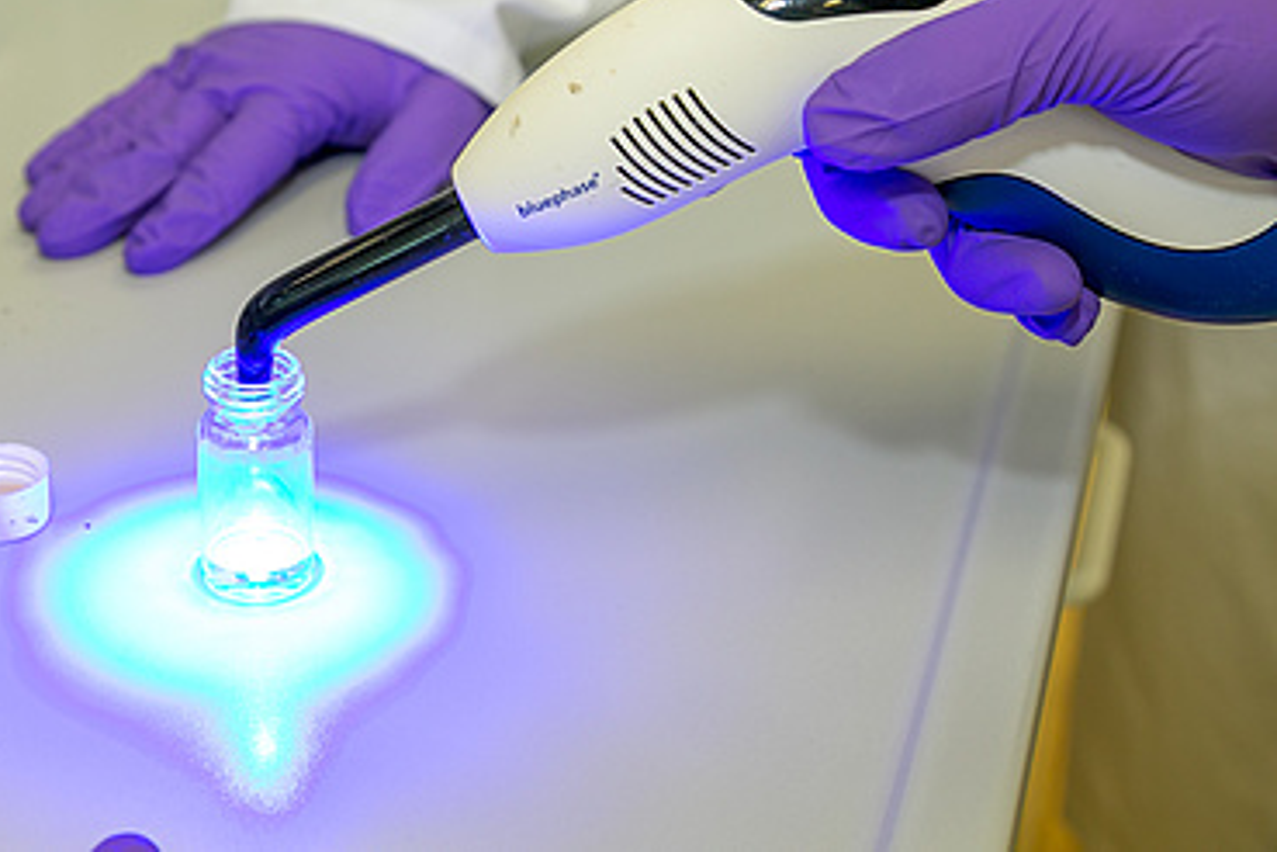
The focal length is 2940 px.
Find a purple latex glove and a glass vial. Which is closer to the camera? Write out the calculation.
Purple latex glove: pixel (243, 140), depth ≈ 86.9 cm
Glass vial: pixel (257, 483), depth ≈ 72.5 cm
Compare the depths: 72.5 < 86.9
Closer to the camera: glass vial
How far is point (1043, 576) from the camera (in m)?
0.71
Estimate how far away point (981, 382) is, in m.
0.79
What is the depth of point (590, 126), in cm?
68.4
